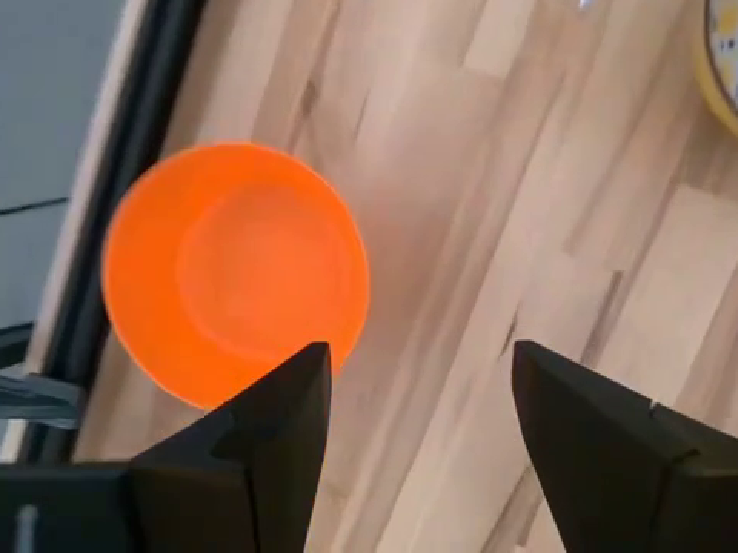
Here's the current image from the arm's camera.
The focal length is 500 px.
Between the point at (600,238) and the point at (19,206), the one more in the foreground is the point at (600,238).
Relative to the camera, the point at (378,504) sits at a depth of 10.2 inches.
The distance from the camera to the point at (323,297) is 9.7 inches.
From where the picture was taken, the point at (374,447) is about 10.2 inches away.
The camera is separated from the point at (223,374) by 9.3 inches.
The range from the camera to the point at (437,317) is 10.0 inches.
